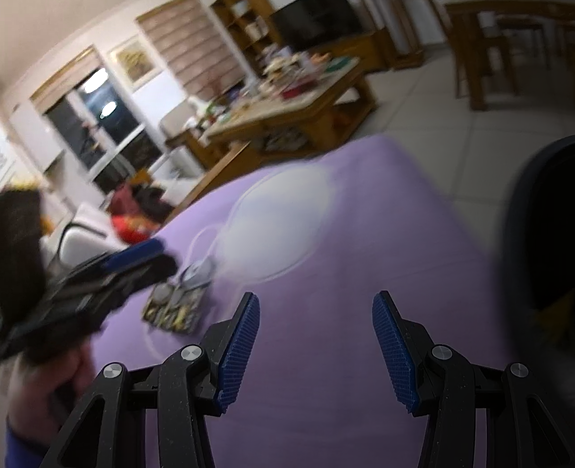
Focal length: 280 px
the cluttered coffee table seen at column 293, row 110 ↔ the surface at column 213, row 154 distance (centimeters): 145.0
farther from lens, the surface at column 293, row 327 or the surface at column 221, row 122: surface at column 221, row 122
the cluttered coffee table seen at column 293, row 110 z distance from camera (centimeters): 156.1
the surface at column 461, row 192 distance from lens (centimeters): 106.7
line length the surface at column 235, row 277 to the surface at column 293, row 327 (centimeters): 10.5
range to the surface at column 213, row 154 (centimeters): 276.3
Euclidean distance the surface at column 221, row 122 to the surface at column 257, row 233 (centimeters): 230.5
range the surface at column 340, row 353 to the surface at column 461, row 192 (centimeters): 119.8
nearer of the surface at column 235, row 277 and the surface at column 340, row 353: surface at column 340, row 353
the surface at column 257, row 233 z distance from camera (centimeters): 31.4
